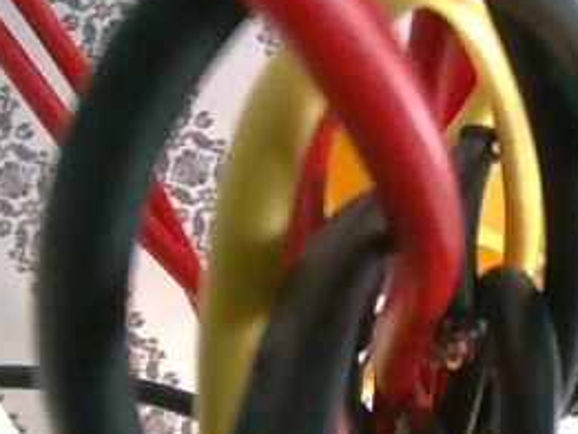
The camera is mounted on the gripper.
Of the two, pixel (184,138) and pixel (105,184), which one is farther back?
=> pixel (184,138)
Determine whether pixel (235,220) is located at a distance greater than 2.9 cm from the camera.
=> yes
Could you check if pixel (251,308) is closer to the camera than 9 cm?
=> yes
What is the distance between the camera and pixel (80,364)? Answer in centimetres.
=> 6.4
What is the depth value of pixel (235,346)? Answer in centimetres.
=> 6.7
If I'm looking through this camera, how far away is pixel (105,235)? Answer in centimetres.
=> 6.1
